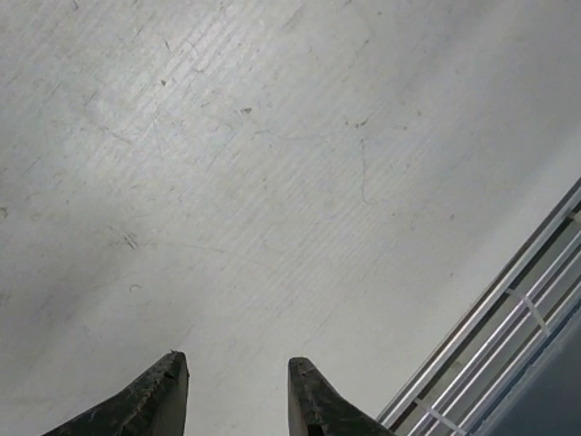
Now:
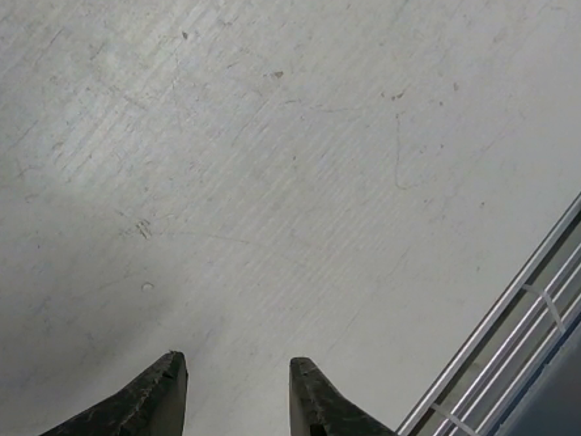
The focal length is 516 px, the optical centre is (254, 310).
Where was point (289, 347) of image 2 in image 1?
[266, 342]
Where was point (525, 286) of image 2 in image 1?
[508, 290]
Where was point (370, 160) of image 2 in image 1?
[337, 179]
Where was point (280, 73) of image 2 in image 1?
[249, 109]
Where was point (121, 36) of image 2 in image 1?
[108, 86]
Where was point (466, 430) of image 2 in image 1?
[448, 424]
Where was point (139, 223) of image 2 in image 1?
[126, 236]
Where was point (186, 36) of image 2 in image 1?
[164, 83]
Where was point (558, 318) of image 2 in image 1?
[542, 322]
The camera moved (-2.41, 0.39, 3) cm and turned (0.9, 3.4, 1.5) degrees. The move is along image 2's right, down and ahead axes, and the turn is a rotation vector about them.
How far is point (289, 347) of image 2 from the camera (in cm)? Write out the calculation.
Match in image 1: (266, 342)
Lens distortion: small
Corrected for the turn = (266, 342) rotated by (-0.9, -3.4, -1.5) degrees = (236, 350)
Shift in x = 236 - 289 = -53 px
Pixels from centre = 236 - 254 = -18 px
Depth = (focal length · move right - pixels from centre · move ahead) / shift = (516 · (-2.41) - (-18) · 3) / (-53) = (-1243.56 - (-54)) / (-53) = -1189.56 / (-53) = 22.4 cm
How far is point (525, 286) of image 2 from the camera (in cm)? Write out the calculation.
Match in image 1: (508, 290)
Lens distortion: small
Corrected for the turn = (508, 290) rotated by (-0.9, -3.4, -1.5) degrees = (470, 292)
Shift in x = 470 - 525 = -55 px
Pixels from centre = 470 - 254 = 216 px
Depth = (focal length · move right - pixels from centre · move ahead) / shift = (516 · (-2.41) - 216 · 3) / (-55) = (-1243.56 - 648) / (-55) = -1891.56 / (-55) = 34.4 cm
